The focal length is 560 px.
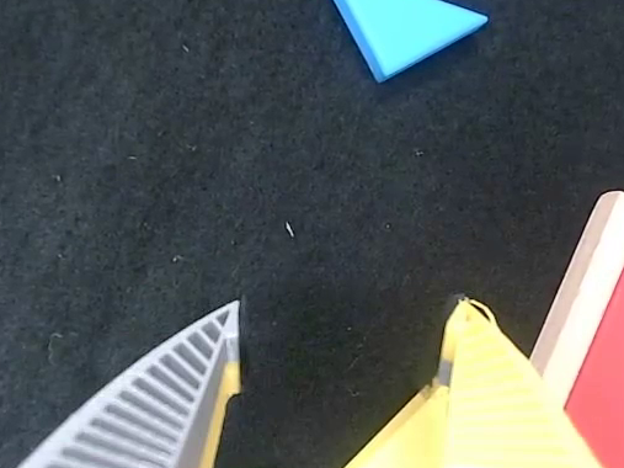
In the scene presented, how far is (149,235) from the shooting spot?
0.479ft

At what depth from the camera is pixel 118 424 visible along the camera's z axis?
8.9cm

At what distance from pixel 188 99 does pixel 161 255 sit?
43 millimetres

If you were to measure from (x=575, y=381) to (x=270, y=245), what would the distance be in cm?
9.1

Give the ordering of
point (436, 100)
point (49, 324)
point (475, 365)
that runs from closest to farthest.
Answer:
point (475, 365) < point (49, 324) < point (436, 100)

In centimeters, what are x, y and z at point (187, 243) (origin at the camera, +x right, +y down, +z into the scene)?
(-3.3, 0.2, 14.8)

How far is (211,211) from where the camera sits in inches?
5.87

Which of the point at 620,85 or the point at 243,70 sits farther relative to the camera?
the point at 620,85

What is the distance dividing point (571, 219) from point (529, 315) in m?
0.030

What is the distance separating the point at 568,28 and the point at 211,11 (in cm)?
10.3

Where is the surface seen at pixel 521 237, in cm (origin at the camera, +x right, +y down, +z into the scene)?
(6.0, 0.1, 16.5)

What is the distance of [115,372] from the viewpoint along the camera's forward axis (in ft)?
0.472

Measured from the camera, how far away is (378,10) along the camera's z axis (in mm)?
151

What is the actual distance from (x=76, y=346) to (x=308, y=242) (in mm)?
67

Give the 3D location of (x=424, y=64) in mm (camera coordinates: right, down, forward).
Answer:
(31, -48, 161)

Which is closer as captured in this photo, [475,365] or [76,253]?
[475,365]

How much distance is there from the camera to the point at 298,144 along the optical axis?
15.4cm

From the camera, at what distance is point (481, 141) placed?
0.537 ft

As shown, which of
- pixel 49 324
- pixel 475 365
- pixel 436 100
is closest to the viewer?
pixel 475 365

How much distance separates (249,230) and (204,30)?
0.182ft

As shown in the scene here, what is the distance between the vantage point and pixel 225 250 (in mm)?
150

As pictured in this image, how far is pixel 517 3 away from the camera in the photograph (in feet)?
0.546
